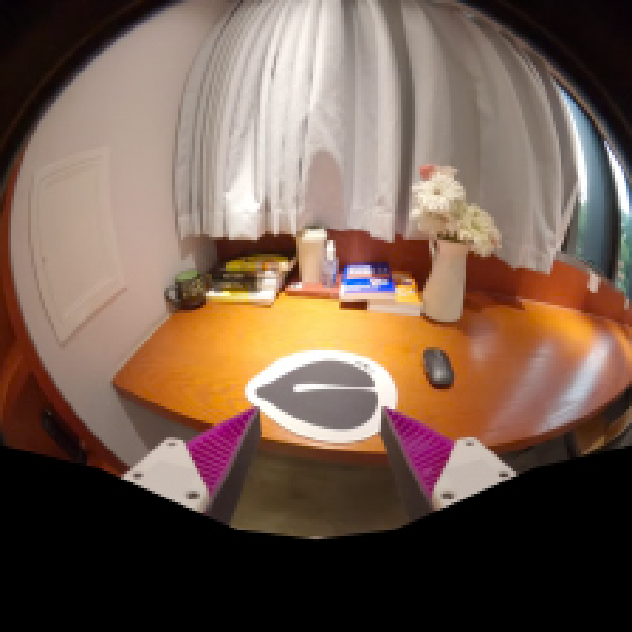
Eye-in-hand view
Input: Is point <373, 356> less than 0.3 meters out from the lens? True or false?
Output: False
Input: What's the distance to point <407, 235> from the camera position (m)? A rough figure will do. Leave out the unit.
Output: 0.63
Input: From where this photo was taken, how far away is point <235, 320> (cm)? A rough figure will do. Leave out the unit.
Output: 62
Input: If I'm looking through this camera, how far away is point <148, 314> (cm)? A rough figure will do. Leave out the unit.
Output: 55
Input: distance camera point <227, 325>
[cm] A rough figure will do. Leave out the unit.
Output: 60
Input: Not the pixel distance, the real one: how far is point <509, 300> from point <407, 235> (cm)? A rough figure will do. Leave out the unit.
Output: 50
